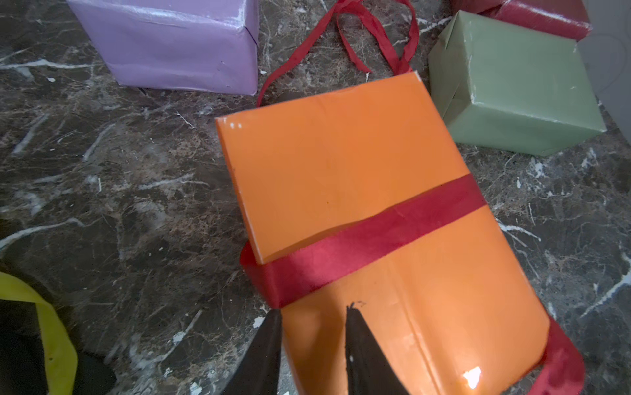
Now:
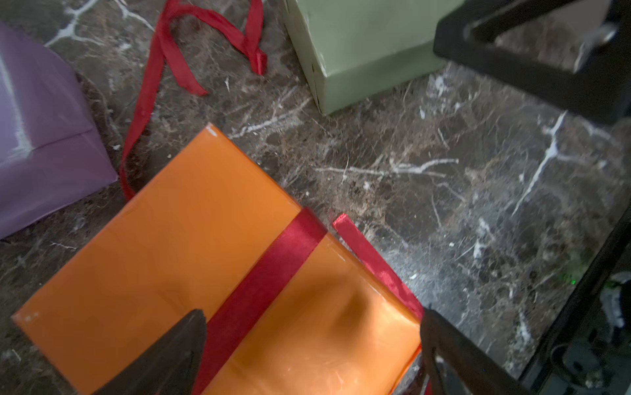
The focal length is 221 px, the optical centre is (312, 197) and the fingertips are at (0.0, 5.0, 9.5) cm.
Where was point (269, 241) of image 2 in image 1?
[446, 179]
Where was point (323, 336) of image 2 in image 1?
[471, 288]
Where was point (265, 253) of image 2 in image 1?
[441, 186]
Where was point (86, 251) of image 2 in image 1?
[289, 104]
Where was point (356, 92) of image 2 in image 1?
[476, 134]
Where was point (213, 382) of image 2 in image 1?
[368, 267]
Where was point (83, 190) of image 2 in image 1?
[228, 86]
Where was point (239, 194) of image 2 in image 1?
[426, 131]
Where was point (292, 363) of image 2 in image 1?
[436, 297]
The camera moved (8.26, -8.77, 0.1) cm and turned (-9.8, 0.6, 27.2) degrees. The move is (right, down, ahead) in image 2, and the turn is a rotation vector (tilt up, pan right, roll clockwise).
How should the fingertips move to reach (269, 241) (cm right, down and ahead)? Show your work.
Same point in image 1: (446, 179)
Lens distortion: small
Corrected for the turn = (446, 179) rotated by (9.8, -0.6, -27.2) degrees = (417, 79)
Disparity in y = 79 - 241 = -162 px
Pixels from centre = 79 - 197 = -118 px
Depth = (focal length × move down - pixels from centre × move ahead) / disparity = (221 × (-8.77) - (-118) × 0.1) / (-162) = (-1938.17 - (-11.8)) / (-162) = -1926.37 / (-162) = 11.9 cm
Right of the camera ≈ -2.3 cm
Down from the camera ≈ 2.2 cm
From the fingertips = (right, down, depth) - fingertips = (-2.3, 2.2, 11.9) - (0.0, 5.0, 9.5) = (-2.3, -2.8, 2.4) cm
Between the fingers? no
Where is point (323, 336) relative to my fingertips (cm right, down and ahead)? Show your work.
Same point in image 1: (471, 288)
Lens distortion: small
Corrected for the turn = (471, 288) rotated by (9.8, -0.6, -27.2) degrees = (478, 169)
Disparity in y = 169 - 336 = -167 px
Pixels from centre = 169 - 197 = -28 px
Depth = (focal length × move down - pixels from centre × move ahead) / disparity = (221 × (-8.77) - (-28) × 0.1) / (-167) = (-1938.17 - (-2.8)) / (-167) = -1935.37 / (-167) = 11.6 cm
Right of the camera ≈ 0.6 cm
Down from the camera ≈ 6.8 cm
From the fingertips = (right, down, depth) - fingertips = (0.6, 6.8, 11.6) - (0.0, 5.0, 9.5) = (0.6, 1.8, 2.1) cm
Between the fingers? no
